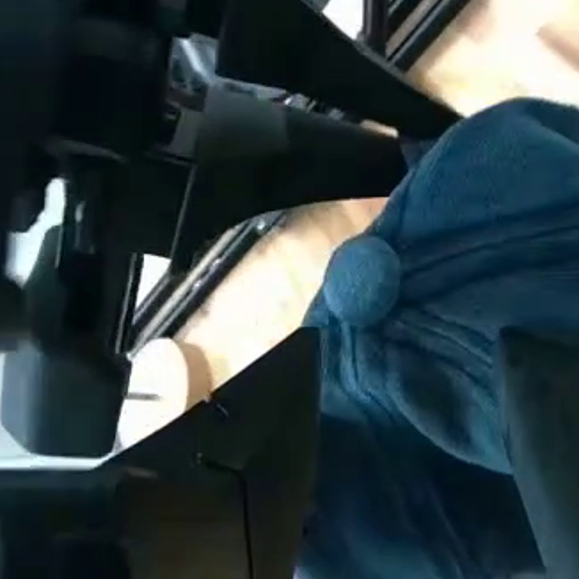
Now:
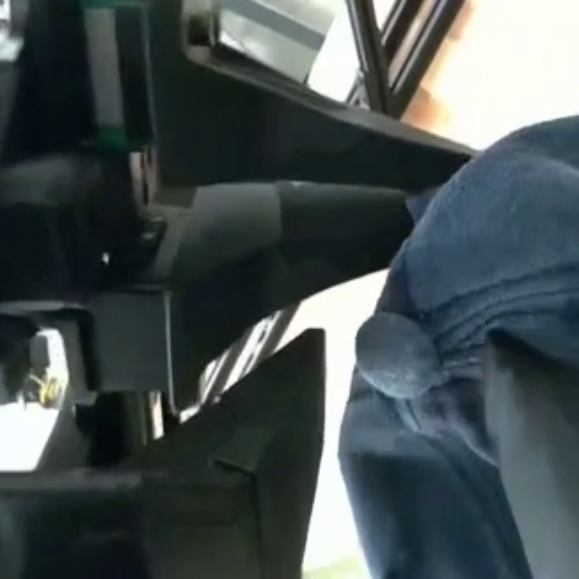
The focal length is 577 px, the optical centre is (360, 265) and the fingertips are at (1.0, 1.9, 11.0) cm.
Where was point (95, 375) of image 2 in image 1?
[103, 228]
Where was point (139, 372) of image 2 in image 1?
[136, 234]
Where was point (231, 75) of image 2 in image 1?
out of view
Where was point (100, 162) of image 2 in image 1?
[156, 38]
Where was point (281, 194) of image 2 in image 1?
[286, 112]
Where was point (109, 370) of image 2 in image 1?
[114, 230]
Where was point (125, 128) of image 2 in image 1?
[185, 15]
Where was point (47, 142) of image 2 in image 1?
[117, 6]
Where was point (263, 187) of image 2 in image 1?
[270, 102]
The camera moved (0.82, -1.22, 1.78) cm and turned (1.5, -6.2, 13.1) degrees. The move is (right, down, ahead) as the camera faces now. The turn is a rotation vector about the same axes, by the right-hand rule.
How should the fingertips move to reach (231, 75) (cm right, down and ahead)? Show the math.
Same point in image 1: out of view, so can't triangulate
Estimated depth ~ 9.8 cm
Right of the camera = (x - centre x) * depth / focal length = (231 - 360) * 9.8 / 577 = -2.2 cm
Down from the camera = (y - centre y) * depth / focal length = (75 - 265) * 9.8 / 577 = -3.2 cm
Offset = (right, down, depth) - fingertips = (-2.2, -3.2, 9.8) - (1.0, 1.9, 11.0) = (-3.2, -5.1, -1.2) cm
Between the fingers? no
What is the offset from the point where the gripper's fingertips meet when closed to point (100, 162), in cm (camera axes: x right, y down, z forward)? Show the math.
Same point in image 1: (156, 38)
Lens distortion: small
Without the rotation = (156, 38) rotated by (-1.5, 6.2, -13.1) degrees = (183, 106)
Parallax in x = 183 - 100 = 83 px
Pixels from centre = 183 - 360 = -177 px
Depth = (focal length * move right - pixels from centre * move ahead) / parallax = (577 * 0.82 - (-177) * 1.78) / 83 = (473.14 - (-315.06)) / 83 = 788.2 / 83 = 9.5 cm
Right of the camera = (x - centre x) * depth / focal length = (100 - 360) * 9.5 / 577 = -4.3 cm
Down from the camera = (y - centre y) * depth / focal length = (162 - 265) * 9.5 / 577 = -1.7 cm
Offset = (right, down, depth) - fingertips = (-4.3, -1.7, 9.5) - (1.0, 1.9, 11.0) = (-5.3, -3.6, -1.5) cm
Between the fingers? no
